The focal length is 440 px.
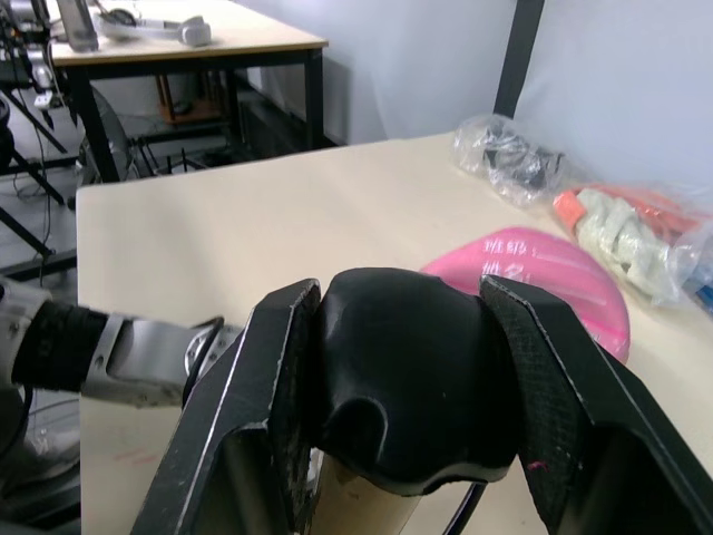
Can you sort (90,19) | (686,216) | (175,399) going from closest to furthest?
(175,399), (686,216), (90,19)

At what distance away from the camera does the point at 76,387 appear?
0.283m

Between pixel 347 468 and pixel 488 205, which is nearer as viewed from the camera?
pixel 347 468

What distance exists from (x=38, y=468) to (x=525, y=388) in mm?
1193

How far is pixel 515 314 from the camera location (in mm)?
80

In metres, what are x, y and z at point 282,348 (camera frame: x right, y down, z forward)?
(-0.011, 0.013, 0.067)

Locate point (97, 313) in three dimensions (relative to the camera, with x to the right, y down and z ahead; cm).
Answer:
(-17.9, 3.5, 30.1)

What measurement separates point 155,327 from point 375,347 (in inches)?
10.71

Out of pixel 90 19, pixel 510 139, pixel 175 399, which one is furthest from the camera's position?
pixel 90 19

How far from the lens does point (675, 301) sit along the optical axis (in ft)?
1.566

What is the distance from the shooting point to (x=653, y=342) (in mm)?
456

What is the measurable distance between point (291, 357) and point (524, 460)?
0.045 meters

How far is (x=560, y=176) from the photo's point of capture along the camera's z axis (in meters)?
0.676

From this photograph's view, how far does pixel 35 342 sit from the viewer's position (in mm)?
276

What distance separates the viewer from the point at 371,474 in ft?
0.214

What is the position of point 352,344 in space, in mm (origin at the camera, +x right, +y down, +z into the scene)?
(0, 14, 76)

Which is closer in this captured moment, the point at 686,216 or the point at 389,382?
the point at 389,382

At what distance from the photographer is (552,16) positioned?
86.3cm

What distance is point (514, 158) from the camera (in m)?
0.700

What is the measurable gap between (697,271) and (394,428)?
560 millimetres

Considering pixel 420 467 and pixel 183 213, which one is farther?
pixel 183 213

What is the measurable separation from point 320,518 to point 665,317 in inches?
21.15

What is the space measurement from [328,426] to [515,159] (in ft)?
2.316
